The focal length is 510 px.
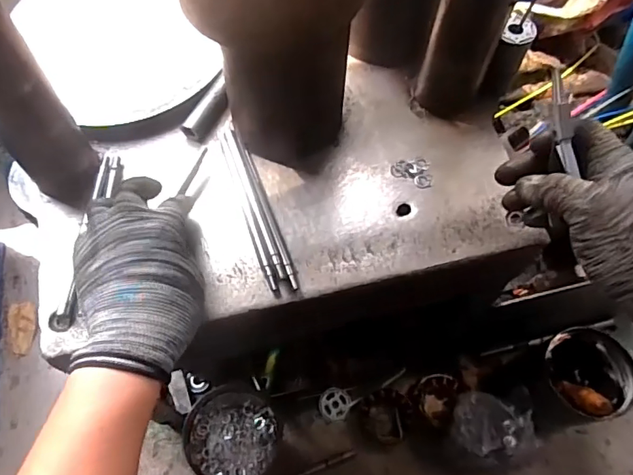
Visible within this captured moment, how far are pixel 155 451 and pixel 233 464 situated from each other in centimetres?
19.6

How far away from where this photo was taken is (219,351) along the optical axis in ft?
2.754

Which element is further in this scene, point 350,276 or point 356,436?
point 356,436

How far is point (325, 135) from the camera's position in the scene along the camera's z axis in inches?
20.01

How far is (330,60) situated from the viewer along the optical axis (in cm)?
43.9

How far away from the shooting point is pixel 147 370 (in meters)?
0.335

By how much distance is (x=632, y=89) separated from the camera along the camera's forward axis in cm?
53.4

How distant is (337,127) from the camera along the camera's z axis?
51.9cm

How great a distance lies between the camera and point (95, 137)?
506mm

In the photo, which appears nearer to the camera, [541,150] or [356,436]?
[541,150]

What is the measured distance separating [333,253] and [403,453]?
47.2 cm

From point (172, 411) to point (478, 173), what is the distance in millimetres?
572

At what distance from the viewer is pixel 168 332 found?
13.75 inches

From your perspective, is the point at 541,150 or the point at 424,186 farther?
the point at 424,186

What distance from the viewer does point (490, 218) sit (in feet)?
1.579

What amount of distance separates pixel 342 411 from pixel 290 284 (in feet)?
1.462

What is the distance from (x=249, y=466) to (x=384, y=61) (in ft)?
1.716

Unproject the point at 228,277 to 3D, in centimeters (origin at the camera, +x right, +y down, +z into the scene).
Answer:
(-7.9, 3.5, 45.0)

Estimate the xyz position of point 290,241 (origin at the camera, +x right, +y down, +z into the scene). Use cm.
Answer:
(-2.4, 0.4, 46.6)

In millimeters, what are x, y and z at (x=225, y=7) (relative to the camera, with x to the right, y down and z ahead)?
(-61, -153, 335)

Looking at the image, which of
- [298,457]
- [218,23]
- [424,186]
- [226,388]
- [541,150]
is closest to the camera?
[218,23]

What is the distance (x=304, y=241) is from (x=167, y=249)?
14.0 centimetres

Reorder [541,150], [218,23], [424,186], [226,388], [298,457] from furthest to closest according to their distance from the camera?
[298,457] > [226,388] > [424,186] > [541,150] > [218,23]
